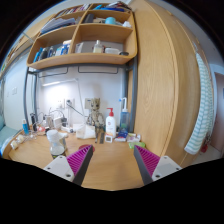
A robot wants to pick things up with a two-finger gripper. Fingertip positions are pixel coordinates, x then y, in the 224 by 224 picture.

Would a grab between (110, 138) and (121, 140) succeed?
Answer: No

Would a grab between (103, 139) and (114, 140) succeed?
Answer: Yes

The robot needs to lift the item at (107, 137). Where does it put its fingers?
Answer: [[102, 140], [114, 140]]

